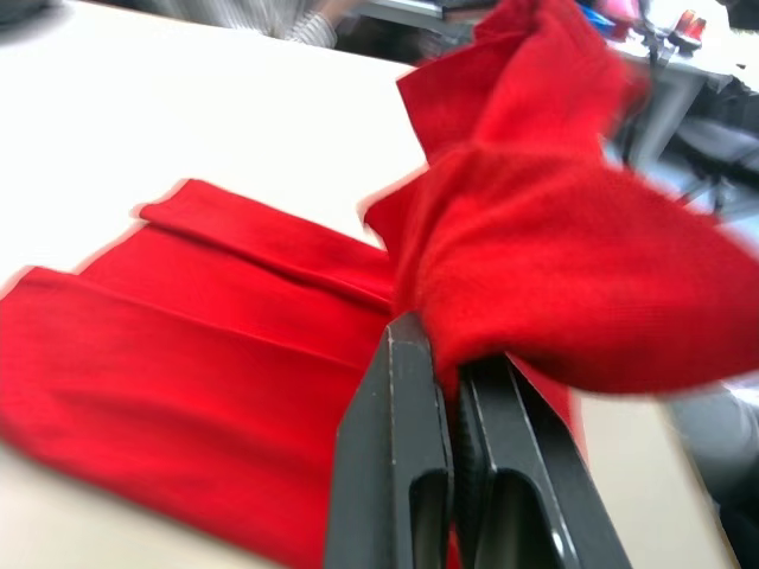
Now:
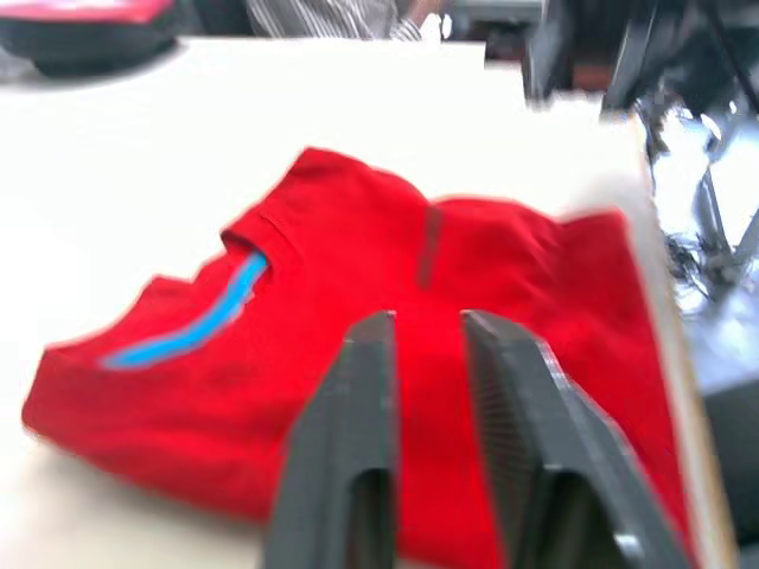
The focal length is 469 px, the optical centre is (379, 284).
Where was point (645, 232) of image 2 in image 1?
hidden
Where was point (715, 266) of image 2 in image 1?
hidden
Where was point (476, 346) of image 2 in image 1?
on the gripper
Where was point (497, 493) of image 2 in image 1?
on the gripper
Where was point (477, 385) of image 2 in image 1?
on the gripper
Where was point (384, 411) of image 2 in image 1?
on the gripper
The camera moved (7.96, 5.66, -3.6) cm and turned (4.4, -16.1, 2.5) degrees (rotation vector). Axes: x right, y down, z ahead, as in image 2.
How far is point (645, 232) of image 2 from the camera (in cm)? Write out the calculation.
Same point in image 1: hidden, so can't triangulate
Depth: about 27.0 cm
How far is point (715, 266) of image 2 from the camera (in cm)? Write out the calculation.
Same point in image 1: hidden, so can't triangulate
Depth: about 103.5 cm
